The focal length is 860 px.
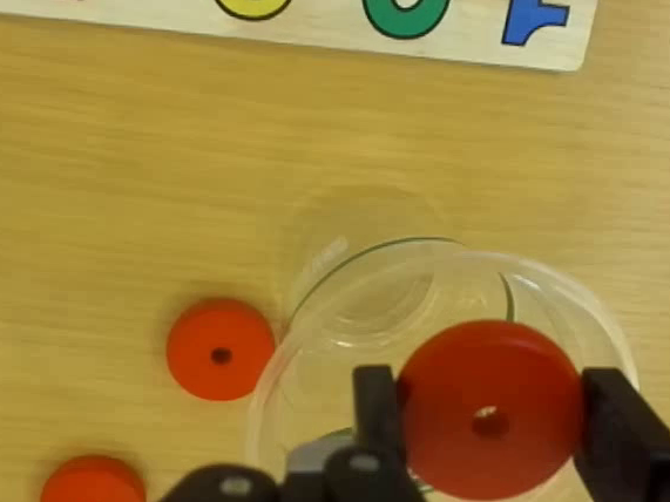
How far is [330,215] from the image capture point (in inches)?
11.45

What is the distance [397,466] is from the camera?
12.4 cm

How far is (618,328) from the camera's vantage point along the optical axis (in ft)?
1.06

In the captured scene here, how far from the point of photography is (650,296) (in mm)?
322

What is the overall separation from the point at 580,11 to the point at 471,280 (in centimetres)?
9.5

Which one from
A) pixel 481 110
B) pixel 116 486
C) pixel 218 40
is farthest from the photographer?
pixel 116 486

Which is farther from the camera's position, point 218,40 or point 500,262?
point 500,262

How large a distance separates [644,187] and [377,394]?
0.626 feet

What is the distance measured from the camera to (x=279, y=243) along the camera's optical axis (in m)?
0.29

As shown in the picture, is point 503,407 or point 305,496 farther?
point 503,407

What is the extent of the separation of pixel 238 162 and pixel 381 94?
0.05 metres

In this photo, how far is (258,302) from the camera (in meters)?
0.30

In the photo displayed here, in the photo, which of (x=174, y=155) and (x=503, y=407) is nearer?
(x=503, y=407)

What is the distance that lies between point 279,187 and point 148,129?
0.04 meters

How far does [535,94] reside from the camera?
0.29m

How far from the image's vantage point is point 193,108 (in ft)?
0.89

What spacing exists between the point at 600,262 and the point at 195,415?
0.517ft

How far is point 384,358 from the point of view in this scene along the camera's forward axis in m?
0.31

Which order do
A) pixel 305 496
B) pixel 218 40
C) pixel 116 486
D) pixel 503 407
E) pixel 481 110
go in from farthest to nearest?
1. pixel 116 486
2. pixel 481 110
3. pixel 218 40
4. pixel 503 407
5. pixel 305 496

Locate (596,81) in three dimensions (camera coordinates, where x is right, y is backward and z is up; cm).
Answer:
(8.6, -28.8, 5.6)

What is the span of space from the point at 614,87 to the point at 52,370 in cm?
21.3

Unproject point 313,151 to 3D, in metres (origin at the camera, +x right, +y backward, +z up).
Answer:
(-0.007, -0.282, 0.032)

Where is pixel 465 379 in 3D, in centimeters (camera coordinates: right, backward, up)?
(2.5, -16.1, -2.4)
